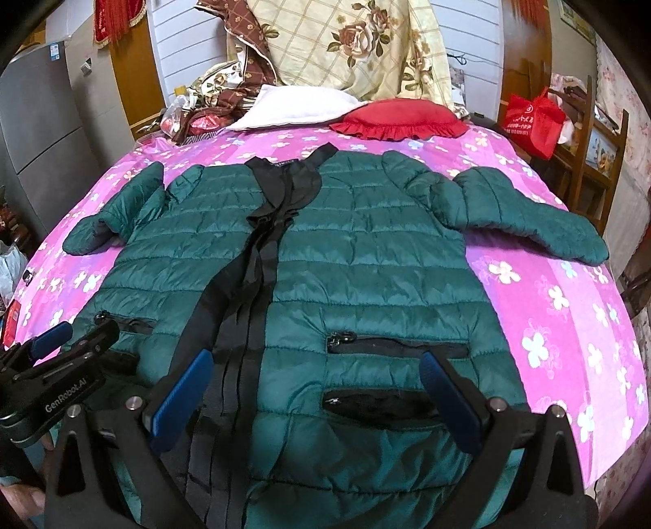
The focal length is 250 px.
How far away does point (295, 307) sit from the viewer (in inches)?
8.11

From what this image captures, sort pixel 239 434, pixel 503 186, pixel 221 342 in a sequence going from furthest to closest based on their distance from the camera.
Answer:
pixel 503 186, pixel 221 342, pixel 239 434

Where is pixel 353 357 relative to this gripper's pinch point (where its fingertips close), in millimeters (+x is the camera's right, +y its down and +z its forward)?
(26, 21, 45)

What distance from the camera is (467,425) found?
62 millimetres

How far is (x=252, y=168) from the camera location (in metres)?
0.410

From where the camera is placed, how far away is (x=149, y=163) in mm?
658

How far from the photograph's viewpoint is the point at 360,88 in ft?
2.532

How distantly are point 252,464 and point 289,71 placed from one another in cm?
116.8

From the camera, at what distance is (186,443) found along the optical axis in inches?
5.27

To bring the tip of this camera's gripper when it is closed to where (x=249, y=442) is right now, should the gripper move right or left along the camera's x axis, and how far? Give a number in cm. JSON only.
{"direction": "left", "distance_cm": 4.5}

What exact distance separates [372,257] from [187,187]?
35.9 cm

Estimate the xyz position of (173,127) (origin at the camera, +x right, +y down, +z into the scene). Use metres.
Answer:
(-0.626, -0.666, 0.813)

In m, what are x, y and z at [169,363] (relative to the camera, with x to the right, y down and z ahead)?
(-0.116, 0.068, 0.167)

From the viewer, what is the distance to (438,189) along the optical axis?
0.274 meters

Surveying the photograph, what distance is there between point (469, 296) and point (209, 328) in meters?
0.229

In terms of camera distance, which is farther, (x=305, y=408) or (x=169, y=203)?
(x=169, y=203)

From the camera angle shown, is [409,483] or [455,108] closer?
[409,483]

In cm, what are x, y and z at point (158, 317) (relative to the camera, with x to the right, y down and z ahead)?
(-15.2, 3.7, 20.5)

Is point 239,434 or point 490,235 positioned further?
point 490,235

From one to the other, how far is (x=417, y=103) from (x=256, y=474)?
86.9 centimetres

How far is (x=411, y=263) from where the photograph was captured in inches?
9.11

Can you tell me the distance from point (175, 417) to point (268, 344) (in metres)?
0.118

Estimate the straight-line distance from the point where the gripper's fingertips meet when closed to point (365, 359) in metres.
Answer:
0.060

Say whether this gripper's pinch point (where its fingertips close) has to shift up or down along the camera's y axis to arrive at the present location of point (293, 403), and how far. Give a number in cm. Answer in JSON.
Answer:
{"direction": "down", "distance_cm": 4.7}

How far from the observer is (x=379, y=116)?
54.6 centimetres

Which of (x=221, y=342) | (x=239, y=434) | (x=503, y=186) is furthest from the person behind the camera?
(x=503, y=186)

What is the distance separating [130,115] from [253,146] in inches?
46.72
